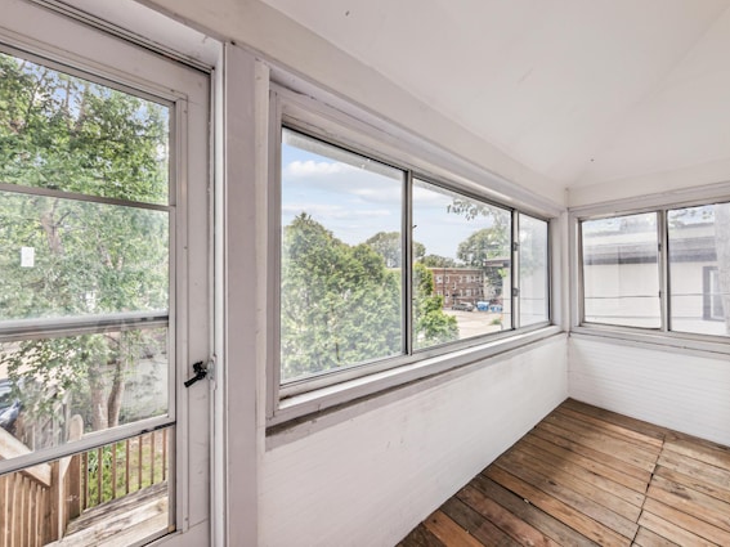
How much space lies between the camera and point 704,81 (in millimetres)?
2108

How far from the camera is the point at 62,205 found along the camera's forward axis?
2.52 feet

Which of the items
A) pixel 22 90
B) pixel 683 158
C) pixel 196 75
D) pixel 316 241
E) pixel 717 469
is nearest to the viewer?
pixel 22 90

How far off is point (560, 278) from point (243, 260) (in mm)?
3360

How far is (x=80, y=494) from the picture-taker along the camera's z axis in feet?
2.64

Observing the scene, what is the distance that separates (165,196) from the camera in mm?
933

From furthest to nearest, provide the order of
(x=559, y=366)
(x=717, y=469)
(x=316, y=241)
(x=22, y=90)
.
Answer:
(x=559, y=366) → (x=717, y=469) → (x=316, y=241) → (x=22, y=90)

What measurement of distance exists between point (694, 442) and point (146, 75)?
4.18 metres

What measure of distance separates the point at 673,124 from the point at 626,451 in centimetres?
250

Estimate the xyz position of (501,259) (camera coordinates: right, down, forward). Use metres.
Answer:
(1.16, -0.12, 2.65)

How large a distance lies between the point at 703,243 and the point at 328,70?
3376mm

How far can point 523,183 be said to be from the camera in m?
2.47

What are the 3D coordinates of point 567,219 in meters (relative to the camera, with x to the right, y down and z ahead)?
(2.11, -0.57, 3.28)

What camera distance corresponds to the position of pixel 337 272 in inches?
56.2

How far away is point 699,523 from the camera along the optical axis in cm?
173

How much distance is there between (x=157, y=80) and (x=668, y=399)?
414 cm

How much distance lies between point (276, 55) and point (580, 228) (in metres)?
3.47

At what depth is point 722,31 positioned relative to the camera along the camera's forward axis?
1.83 m

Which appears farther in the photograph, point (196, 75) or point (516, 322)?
point (516, 322)

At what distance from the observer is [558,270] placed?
3274mm

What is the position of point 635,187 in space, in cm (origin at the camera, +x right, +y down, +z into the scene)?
(245, -79, 289)

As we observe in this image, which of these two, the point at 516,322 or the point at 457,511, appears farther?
the point at 516,322

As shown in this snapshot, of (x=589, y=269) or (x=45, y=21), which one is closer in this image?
(x=45, y=21)
